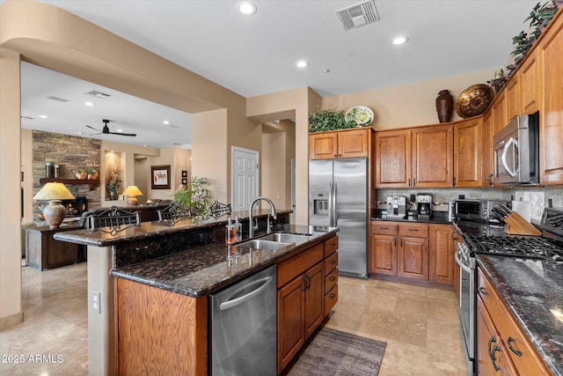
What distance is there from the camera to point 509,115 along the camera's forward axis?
234 cm

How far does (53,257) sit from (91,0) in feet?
13.3

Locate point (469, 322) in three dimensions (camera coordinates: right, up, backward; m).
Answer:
(1.35, -0.97, -1.93)

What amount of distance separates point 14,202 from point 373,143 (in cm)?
442

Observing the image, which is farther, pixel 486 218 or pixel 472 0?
pixel 486 218

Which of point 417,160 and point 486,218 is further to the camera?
point 417,160

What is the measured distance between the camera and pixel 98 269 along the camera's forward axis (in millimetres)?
1460

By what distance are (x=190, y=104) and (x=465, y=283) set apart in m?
4.23

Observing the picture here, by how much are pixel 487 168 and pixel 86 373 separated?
168 inches

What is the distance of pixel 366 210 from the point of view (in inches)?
157

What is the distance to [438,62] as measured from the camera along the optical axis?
3.60 meters

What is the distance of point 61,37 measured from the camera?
8.26 ft

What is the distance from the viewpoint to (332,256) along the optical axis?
2.68m

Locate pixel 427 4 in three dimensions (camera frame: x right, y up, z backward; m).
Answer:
(1.35, 1.69, -2.48)

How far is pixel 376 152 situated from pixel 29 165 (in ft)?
28.4

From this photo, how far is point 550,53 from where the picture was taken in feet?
5.18

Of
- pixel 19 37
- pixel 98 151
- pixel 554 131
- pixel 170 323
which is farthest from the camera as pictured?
pixel 98 151

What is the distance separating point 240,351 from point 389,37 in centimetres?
332

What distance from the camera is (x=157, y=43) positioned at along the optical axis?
315cm

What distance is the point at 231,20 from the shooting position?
2.72 m

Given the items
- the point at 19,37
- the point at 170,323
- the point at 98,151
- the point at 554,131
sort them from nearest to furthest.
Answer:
the point at 170,323, the point at 554,131, the point at 19,37, the point at 98,151

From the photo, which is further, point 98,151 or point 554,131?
point 98,151

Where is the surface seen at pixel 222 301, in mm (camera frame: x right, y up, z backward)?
(-282, -539, -1275)
